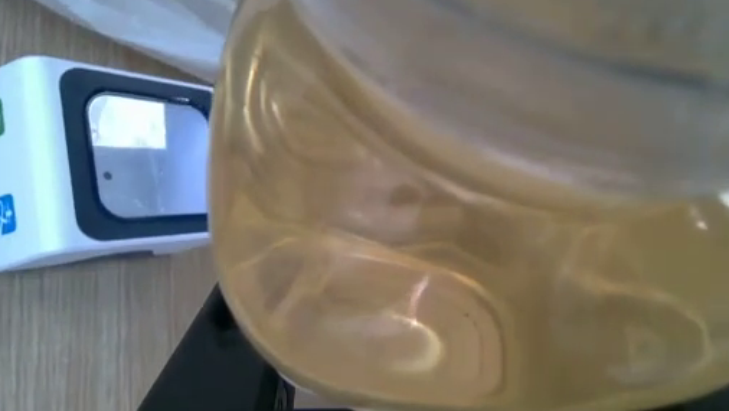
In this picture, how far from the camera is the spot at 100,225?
231 mm.
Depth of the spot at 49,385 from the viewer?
243 mm.
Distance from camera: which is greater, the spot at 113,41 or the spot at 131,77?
The spot at 113,41.
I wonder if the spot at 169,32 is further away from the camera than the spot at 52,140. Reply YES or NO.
YES.
